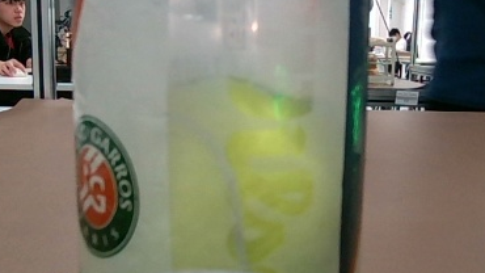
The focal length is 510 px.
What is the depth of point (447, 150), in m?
0.75
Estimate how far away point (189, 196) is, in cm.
10.0
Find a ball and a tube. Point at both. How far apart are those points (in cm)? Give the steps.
Ball: pixel (260, 184), depth: about 10.0 cm
Tube: pixel (220, 59), depth: about 9.6 cm
Gap in the image plane: about 2.5 cm
Depth gap = 10.0 - 9.6 = 0.4 cm
Total distance = sqrt(gap in the image plane^2 + depth gap^2) = sqrt(2.5^2 + 0.4^2) = 2.5 cm
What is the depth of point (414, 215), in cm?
45.7
